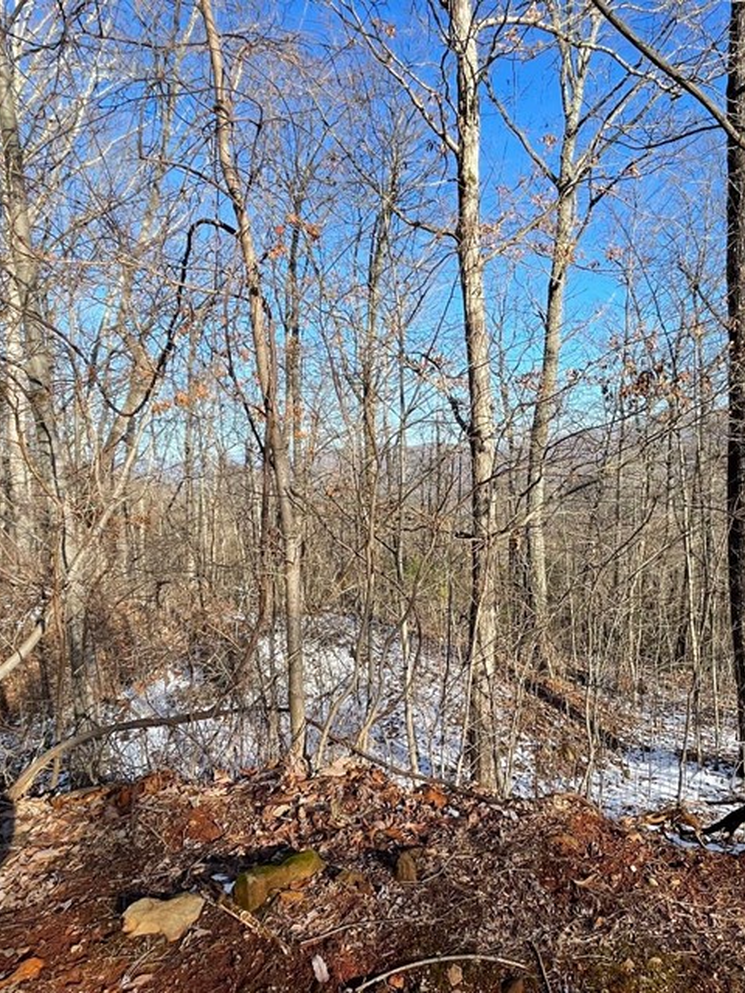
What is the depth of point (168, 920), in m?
2.506
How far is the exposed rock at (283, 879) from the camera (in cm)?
268.0
